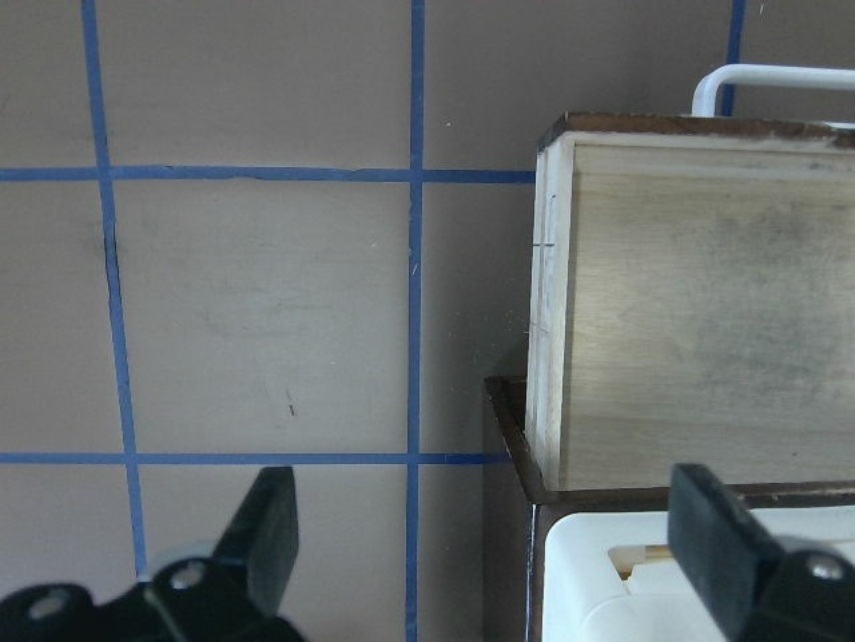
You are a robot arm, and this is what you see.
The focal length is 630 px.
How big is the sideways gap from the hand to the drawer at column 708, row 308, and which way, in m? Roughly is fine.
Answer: Seen from the wrist camera, the drawer at column 708, row 308 is offset from the fingertips by 0.15 meters right.
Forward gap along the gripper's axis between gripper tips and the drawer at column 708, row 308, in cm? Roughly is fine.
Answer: Only counting the approach direction, the drawer at column 708, row 308 is forward of the fingertip plane by 24 centimeters.
